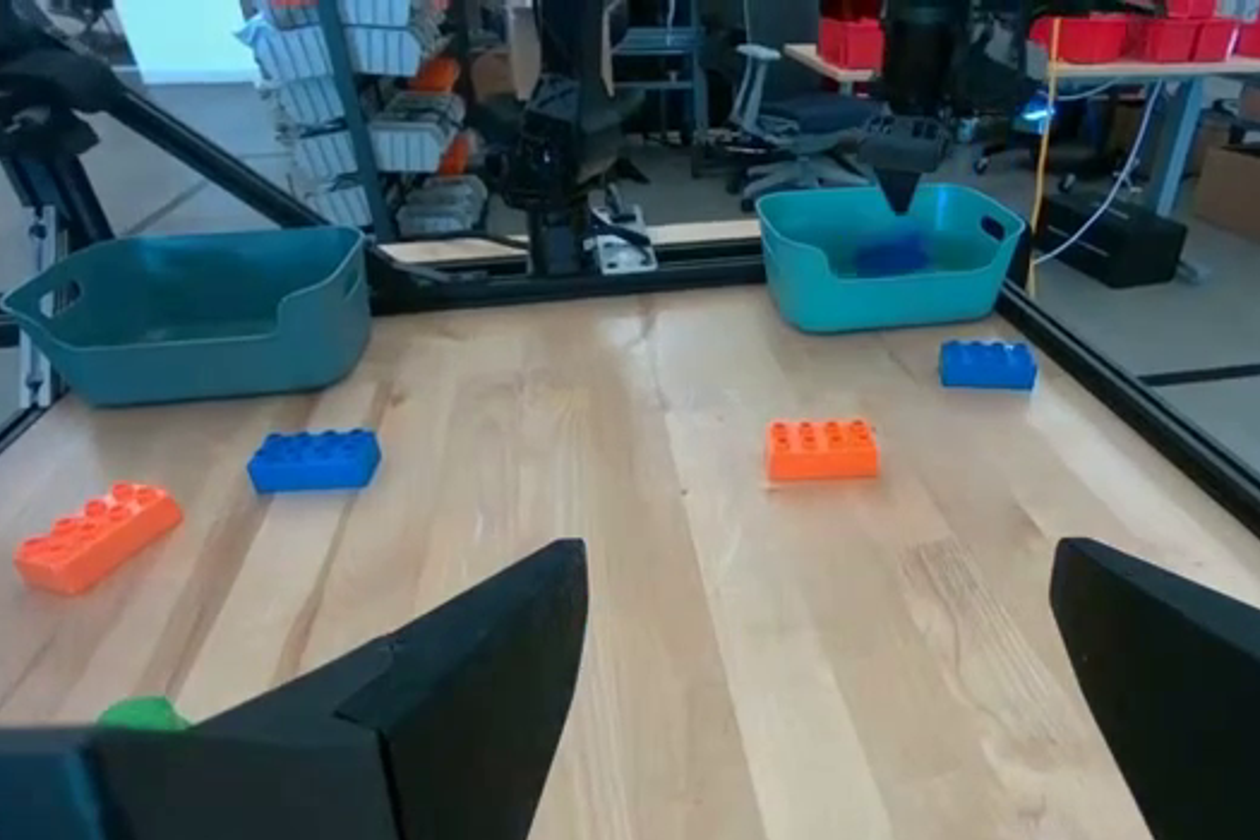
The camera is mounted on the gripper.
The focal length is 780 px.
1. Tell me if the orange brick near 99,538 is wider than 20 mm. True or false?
True
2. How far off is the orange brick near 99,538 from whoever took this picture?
Relative to the camera, the orange brick near 99,538 sits at a depth of 37.8 cm.
